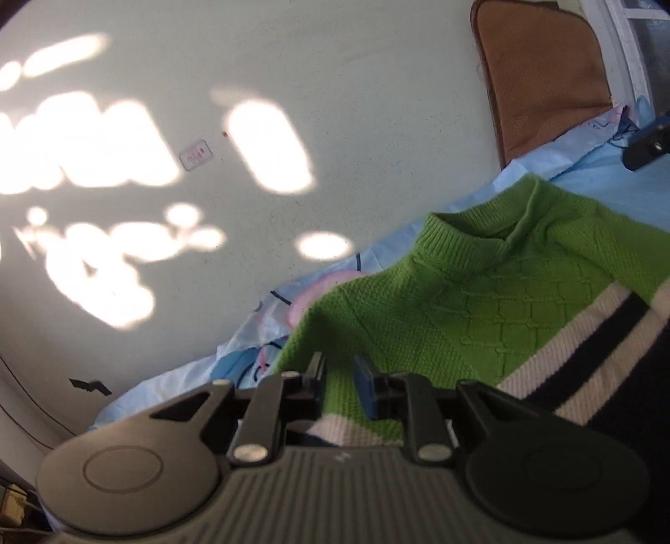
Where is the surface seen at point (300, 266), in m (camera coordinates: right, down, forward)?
(-0.071, -0.034, 0.528)

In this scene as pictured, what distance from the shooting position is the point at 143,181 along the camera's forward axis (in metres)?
0.401

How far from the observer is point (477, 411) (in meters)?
0.075

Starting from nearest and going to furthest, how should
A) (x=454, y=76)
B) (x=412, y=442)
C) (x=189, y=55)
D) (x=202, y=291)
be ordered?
(x=412, y=442)
(x=189, y=55)
(x=454, y=76)
(x=202, y=291)

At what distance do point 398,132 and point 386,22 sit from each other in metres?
0.187

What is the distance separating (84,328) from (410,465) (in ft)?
2.397

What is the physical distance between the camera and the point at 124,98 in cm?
32.2

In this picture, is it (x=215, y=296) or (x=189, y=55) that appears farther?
(x=215, y=296)

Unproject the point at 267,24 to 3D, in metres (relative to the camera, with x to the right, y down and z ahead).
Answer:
(-0.107, -0.375, 0.317)

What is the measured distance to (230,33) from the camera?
0.314 meters

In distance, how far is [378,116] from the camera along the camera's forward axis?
421 mm

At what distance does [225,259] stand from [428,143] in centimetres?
38.7

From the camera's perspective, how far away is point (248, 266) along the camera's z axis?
1.684 feet

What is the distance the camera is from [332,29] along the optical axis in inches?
13.27

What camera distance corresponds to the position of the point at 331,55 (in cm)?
36.0

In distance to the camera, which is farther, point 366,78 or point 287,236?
point 287,236

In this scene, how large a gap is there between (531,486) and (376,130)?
0.479 meters

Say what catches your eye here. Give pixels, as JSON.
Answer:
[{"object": "small pink sticker", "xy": [195, 154]}, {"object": "green sweater", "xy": [473, 301]}]
